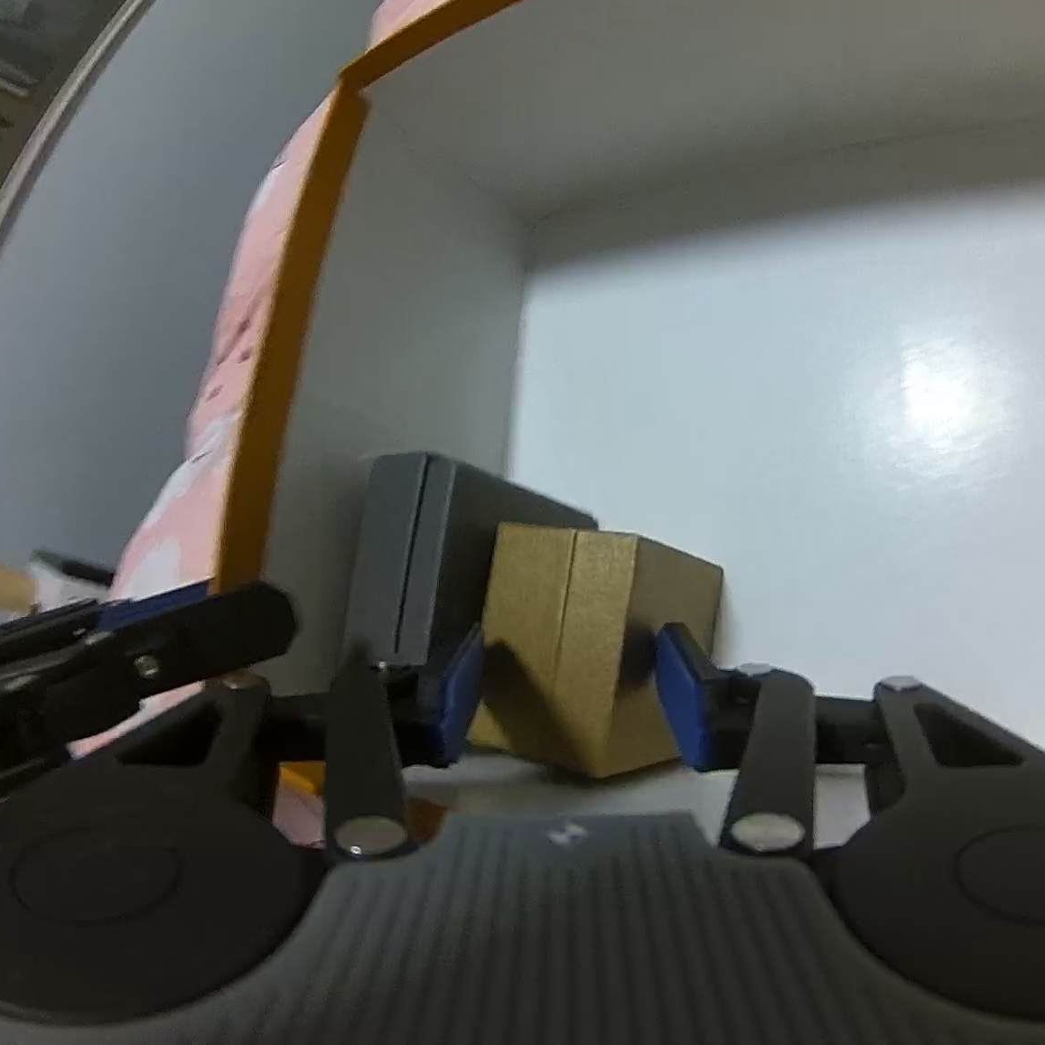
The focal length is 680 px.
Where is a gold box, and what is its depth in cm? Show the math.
Location: (573, 614)
Endpoints: (570, 770), (614, 533)
Span in the image = sqrt((614 - 570)^2 + (770 - 533)^2) = 241 px
Actual span: about 5.4 cm
Distance from the camera = focal length * actual span / span in the image = 680 * 5.4 / 241 = 15.2 cm
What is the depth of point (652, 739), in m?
0.150
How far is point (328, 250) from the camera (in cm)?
19.6
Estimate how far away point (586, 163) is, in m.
0.235
